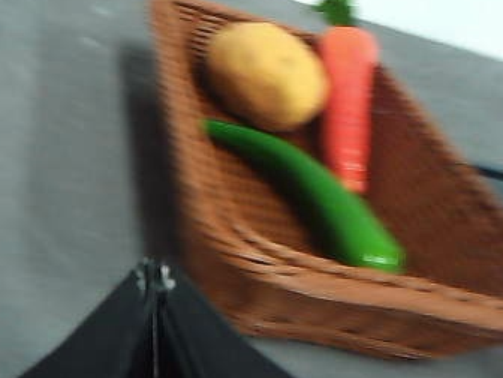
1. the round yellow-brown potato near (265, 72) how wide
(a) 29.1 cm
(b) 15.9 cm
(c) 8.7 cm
c
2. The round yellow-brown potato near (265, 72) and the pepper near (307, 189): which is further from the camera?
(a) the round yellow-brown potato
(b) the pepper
a
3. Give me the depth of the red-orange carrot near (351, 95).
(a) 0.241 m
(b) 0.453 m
b
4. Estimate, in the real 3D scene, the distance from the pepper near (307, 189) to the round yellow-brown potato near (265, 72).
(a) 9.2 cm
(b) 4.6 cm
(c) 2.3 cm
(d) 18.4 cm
a
